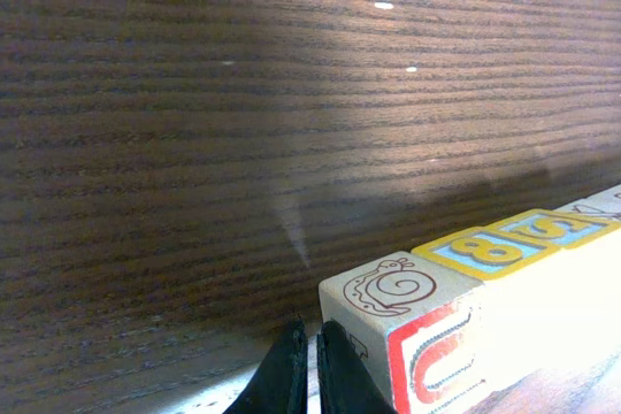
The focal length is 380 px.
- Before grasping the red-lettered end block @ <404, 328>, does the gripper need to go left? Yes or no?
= No
